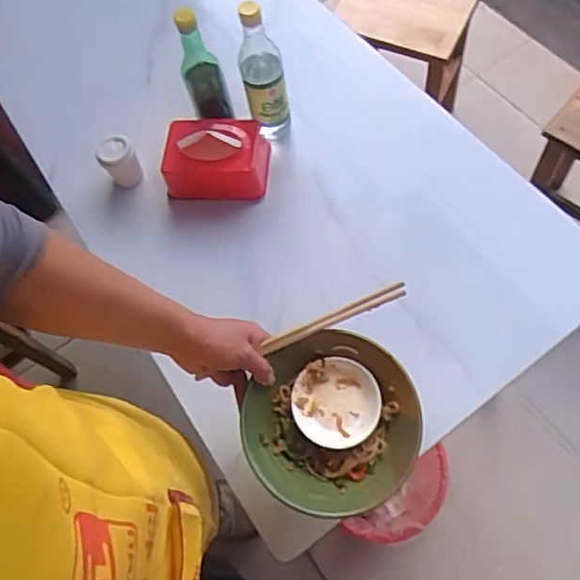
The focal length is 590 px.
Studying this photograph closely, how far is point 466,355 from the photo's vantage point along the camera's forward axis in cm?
81.2

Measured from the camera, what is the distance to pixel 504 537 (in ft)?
4.307

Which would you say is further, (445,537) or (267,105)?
(445,537)

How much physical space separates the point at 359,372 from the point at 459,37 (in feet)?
3.143

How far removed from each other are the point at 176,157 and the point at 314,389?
421mm

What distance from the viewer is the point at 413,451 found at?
0.665m

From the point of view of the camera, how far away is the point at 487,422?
136.9cm

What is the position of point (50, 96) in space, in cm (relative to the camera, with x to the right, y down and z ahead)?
(-55.6, -44.8, 133.9)

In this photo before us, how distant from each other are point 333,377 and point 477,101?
1.364 m

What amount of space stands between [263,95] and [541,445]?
3.300 ft

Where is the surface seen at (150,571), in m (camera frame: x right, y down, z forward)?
(-0.109, 0.219, 0.491)

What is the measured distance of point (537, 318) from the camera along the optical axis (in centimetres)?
80.8

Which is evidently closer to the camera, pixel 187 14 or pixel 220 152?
pixel 187 14

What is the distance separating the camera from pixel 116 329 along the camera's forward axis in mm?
603

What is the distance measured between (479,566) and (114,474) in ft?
3.537

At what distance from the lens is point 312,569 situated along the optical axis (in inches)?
51.95

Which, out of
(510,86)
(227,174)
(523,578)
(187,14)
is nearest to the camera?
(187,14)

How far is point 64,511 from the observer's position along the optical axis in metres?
0.375

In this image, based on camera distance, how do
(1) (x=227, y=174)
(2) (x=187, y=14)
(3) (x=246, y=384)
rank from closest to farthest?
(3) (x=246, y=384) < (2) (x=187, y=14) < (1) (x=227, y=174)

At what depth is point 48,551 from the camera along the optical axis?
13.83 inches

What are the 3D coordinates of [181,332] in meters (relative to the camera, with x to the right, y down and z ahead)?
(-0.113, 0.043, 0.625)

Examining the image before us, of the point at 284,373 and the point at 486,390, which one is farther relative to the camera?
the point at 486,390

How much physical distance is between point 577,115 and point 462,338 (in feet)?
2.211
